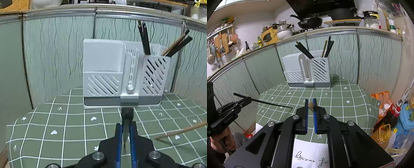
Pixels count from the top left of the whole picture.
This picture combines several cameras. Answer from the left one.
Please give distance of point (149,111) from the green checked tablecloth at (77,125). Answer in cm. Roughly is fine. Approximately 21 cm.
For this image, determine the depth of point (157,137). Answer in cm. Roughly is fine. Roughly 31 cm.
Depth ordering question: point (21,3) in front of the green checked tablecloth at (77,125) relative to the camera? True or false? false
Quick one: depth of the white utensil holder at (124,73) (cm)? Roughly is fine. Roughly 39 cm.
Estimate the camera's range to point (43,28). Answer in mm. It's 726 mm away.
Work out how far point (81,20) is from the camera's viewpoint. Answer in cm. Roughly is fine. It's roughly 69 cm from the lens.
